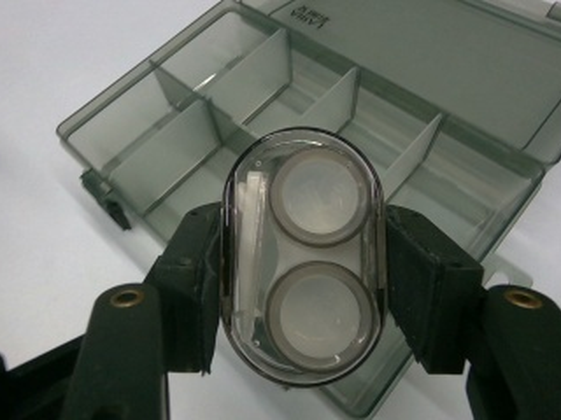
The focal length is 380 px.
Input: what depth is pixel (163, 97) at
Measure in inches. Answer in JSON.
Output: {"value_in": 9.1}
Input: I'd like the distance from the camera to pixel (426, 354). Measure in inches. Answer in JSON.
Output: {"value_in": 2.9}
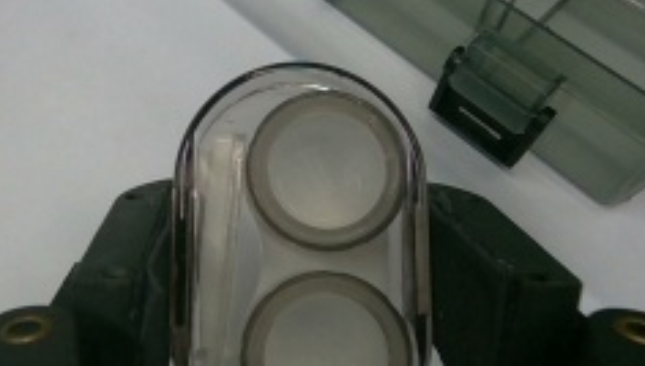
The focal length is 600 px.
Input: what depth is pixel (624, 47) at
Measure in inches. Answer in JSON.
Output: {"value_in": 7.0}
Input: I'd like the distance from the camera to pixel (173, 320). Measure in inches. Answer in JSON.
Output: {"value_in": 3.2}
